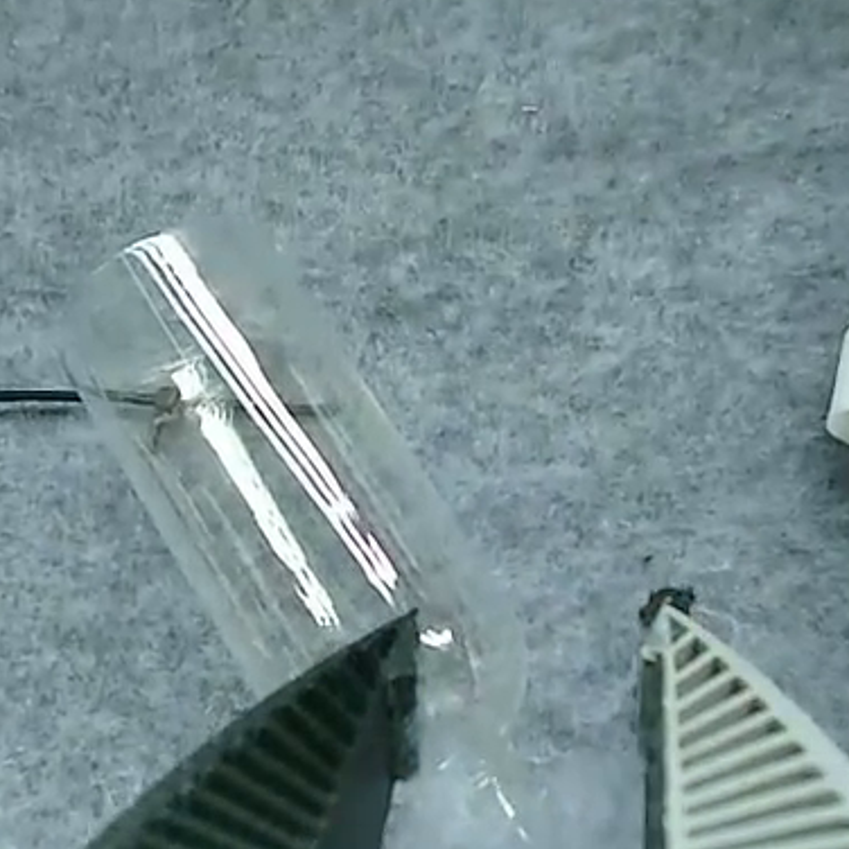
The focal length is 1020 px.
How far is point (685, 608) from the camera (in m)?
0.170
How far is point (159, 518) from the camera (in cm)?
19.6
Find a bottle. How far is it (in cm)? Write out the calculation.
Location: (305, 527)
Endpoints: (204, 600), (418, 465)
Size in pixels = sqrt((418 - 204)**2 + (600 - 465)**2) = 253 px
Physical size ~ 4.7 cm
Depth = focal length * physical size / size in pixels = 1020 * 4.7 / 253 = 18.9 cm
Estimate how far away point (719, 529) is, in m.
0.176
